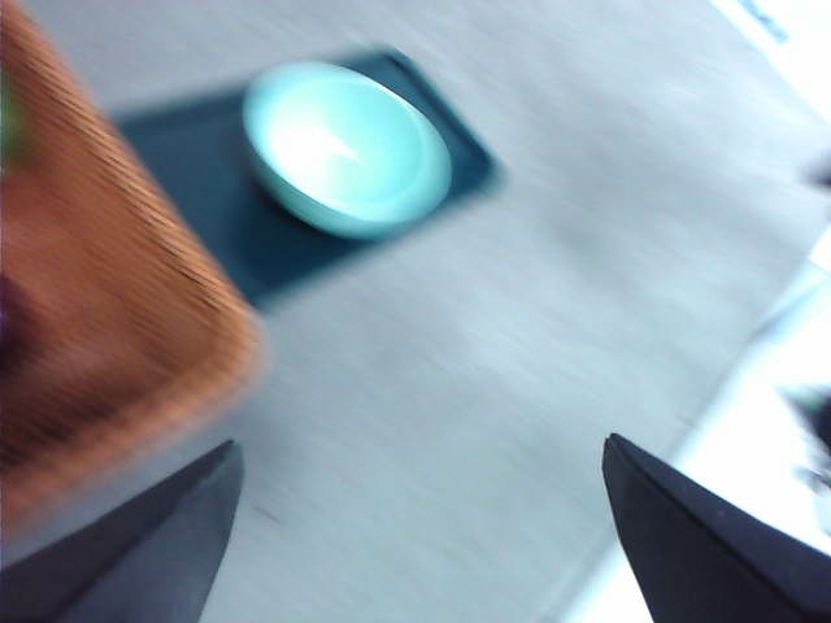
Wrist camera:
Before I do anything, I need to know how wide the pale green bowl is.
(A) 0.646 m
(B) 0.325 m
(C) 0.163 m
(C) 0.163 m
How distant is the basket at [131, 334] from the pale green bowl at [347, 155]?
(A) 0.399 m
(B) 0.196 m
(B) 0.196 m
